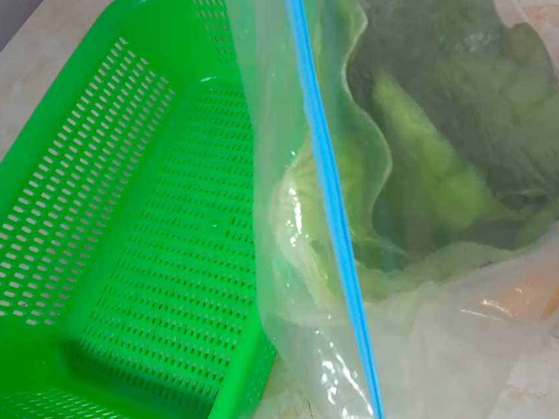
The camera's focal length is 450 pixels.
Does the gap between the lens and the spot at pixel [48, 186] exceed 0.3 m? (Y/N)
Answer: Y.
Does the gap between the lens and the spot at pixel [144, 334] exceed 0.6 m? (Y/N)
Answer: N.
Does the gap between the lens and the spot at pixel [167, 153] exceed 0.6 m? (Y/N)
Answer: N.
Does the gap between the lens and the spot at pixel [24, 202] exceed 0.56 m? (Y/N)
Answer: N.
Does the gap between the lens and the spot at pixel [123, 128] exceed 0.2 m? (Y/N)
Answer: Y.
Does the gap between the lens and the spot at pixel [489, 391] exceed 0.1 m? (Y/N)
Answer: Y.
